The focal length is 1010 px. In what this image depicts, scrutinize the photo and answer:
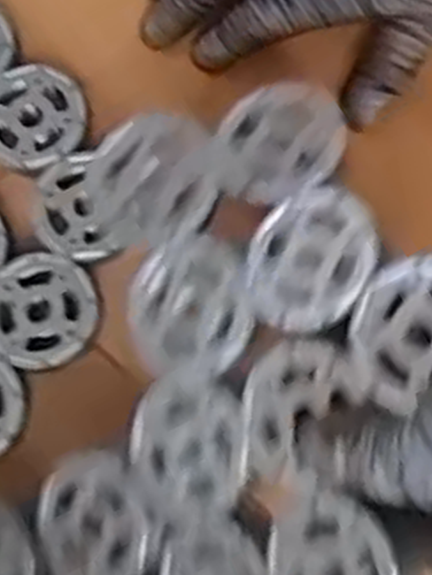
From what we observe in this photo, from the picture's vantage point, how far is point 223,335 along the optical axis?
1.306 feet

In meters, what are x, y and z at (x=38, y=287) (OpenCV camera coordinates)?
(-0.082, -0.001, 0.478)

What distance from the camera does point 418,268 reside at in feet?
1.159

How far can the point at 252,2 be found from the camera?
0.473m

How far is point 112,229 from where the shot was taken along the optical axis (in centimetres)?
47.7

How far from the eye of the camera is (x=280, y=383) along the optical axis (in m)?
0.381

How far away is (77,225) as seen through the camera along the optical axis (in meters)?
0.483

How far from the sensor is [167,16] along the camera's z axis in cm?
49.8

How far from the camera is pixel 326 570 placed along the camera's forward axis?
1.211 feet

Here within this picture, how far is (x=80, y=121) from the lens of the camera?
19.31 inches

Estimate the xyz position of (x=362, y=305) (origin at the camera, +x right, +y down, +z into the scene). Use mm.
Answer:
(52, 6, 363)

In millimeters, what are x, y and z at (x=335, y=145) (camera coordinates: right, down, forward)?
(48, -56, 398)
